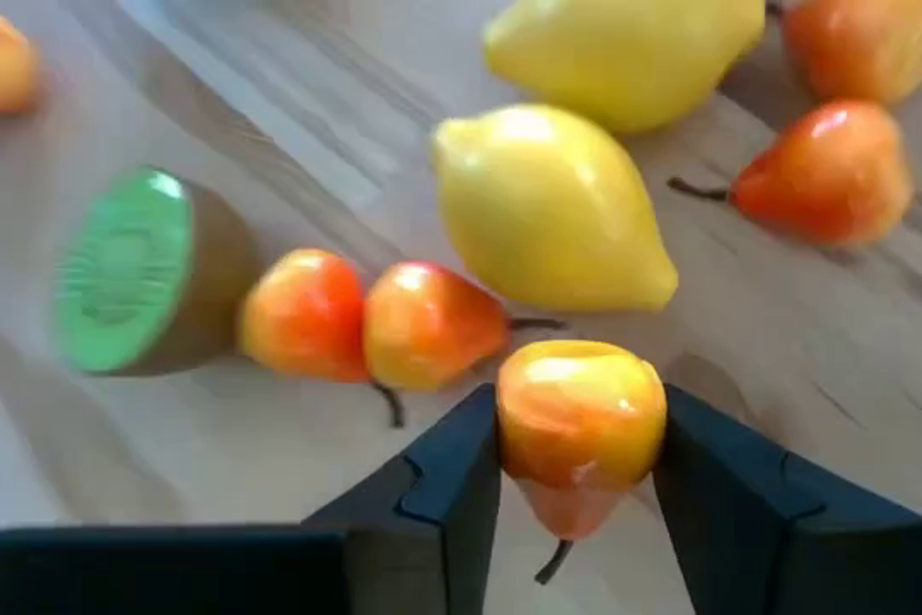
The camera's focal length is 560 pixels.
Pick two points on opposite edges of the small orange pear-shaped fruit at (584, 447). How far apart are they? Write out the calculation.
True size ≈ 3.5 cm
Edge pixels: (577, 341), (590, 534)
Size in the image = √((590 − 577)² + (534 − 341)²) = 193 px
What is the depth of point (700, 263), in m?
0.14
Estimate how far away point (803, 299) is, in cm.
13.7
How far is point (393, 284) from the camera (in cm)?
12.9
